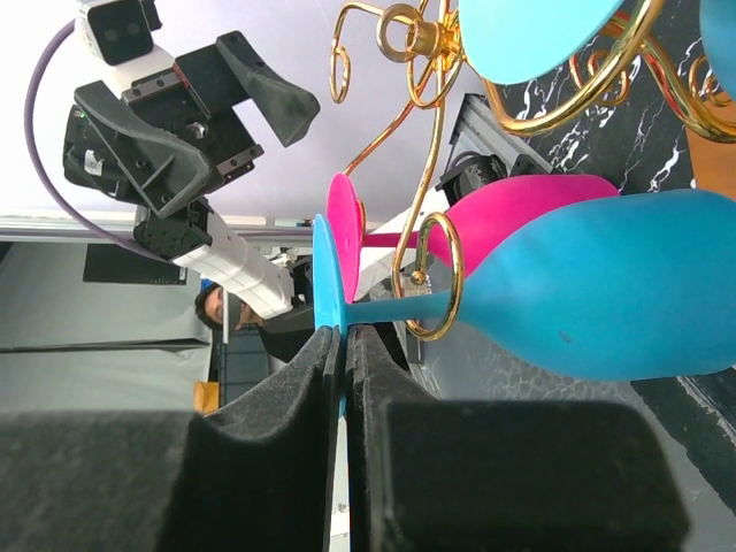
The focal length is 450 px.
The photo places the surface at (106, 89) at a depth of 0.308 m.
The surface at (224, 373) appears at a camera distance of 2.733 m.
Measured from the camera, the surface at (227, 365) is 2.768 m away.
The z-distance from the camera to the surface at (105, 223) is 0.775 m.
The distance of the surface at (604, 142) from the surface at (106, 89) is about 0.488 m.
